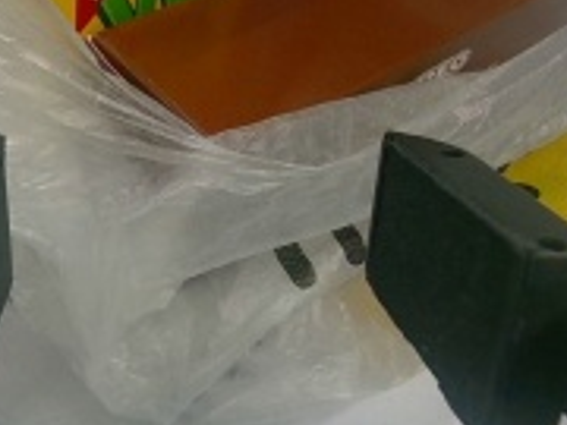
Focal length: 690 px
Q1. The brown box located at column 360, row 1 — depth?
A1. 19.0cm.

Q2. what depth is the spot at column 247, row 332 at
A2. 15.2cm.

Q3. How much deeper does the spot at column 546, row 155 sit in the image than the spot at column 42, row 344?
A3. 5.3cm.

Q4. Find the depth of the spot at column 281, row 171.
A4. 13.6cm.

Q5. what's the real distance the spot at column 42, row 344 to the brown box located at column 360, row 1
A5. 12.3cm.

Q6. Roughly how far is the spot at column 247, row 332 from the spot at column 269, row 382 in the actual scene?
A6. 1.7cm.

